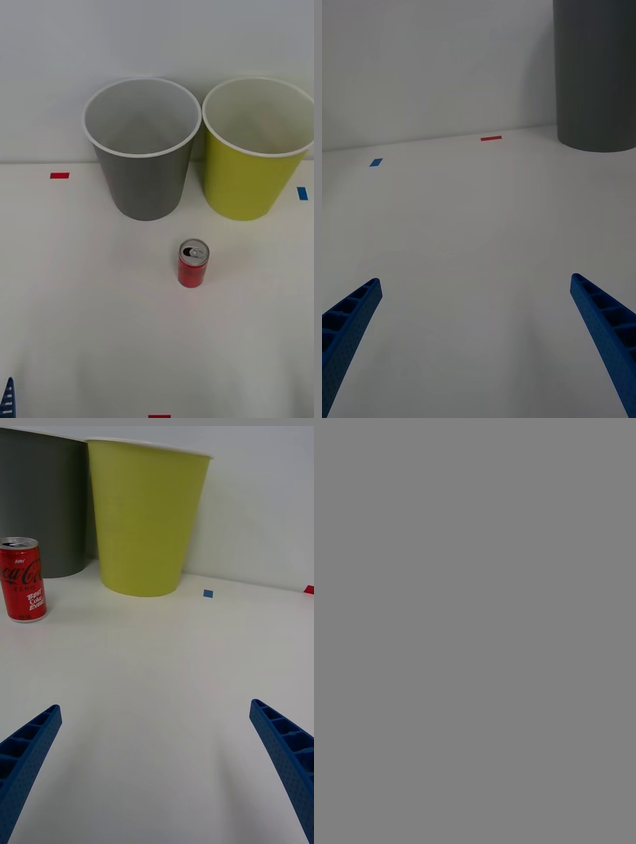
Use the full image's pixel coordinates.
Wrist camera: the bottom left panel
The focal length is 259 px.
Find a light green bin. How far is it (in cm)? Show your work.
Location: (146, 517)
Edges: (121, 593), (150, 443)
Size in the image = sqrt((150 - 121)**2 + (593 - 443)**2) = 153 px
Physical size ~ 22.9 cm
Distance = focal length * physical size / size in the image = 259 * 22.9 / 153 = 38.8 cm
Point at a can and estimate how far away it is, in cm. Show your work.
Location: (21, 588)
Edges: (16, 537), (26, 621)
Size in the image = sqrt((26 - 16)**2 + (621 - 537)**2) = 85 px
Physical size ~ 11.0 cm
Distance = focal length * physical size / size in the image = 259 * 11.0 / 85 = 33.5 cm
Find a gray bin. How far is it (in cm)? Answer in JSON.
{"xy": [42, 504], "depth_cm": 42.0}
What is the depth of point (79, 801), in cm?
17.4
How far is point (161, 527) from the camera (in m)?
0.403
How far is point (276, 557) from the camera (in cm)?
56.2
